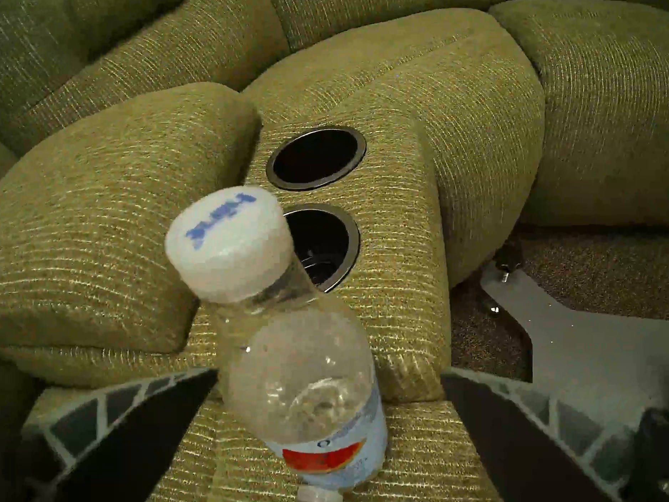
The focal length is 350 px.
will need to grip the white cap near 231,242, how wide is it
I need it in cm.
~3.2 cm

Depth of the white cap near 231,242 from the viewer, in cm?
~8.8 cm

